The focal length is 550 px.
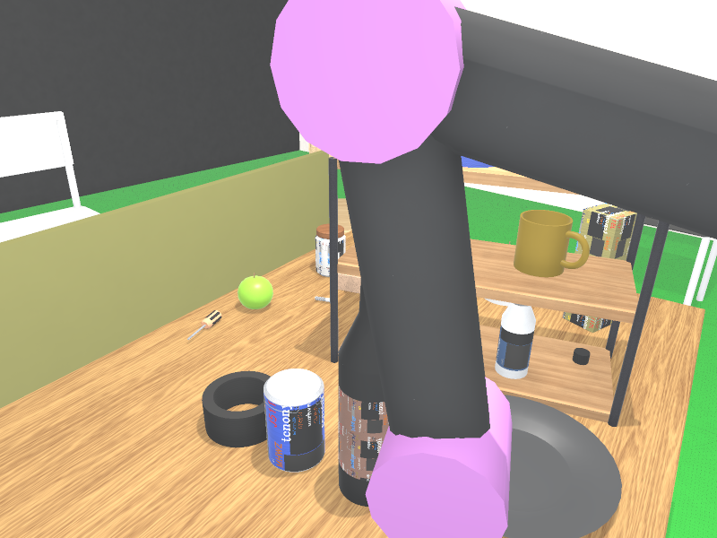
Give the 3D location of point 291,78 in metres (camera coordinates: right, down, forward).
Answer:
(-0.036, -0.104, 0.298)

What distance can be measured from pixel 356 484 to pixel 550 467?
0.834ft

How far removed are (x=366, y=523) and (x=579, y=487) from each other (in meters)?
0.263

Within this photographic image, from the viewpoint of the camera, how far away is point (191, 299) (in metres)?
1.199

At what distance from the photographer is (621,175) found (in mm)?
287

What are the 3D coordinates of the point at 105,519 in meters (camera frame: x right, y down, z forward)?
(-0.286, 0.283, 0.618)

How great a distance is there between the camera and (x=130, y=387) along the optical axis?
0.839 metres

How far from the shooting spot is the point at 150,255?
107.9 centimetres

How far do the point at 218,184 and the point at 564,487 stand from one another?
882 mm

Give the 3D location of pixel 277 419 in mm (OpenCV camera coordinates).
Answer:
(-97, 179, 652)

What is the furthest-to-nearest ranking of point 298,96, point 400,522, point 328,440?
point 328,440
point 400,522
point 298,96

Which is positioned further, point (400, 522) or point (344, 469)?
point (344, 469)

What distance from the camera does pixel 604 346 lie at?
3.158 feet

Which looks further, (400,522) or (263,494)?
(263,494)

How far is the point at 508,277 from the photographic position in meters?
0.800

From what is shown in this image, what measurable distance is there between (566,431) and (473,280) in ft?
1.557

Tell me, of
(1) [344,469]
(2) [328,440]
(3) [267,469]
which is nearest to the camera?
(1) [344,469]

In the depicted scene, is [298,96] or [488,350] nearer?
[298,96]

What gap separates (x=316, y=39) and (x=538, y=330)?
0.839 meters

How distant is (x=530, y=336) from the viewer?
2.688 feet

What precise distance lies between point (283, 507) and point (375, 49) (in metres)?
0.537

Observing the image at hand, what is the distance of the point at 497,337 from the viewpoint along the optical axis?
957 mm

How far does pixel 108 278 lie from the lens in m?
1.014
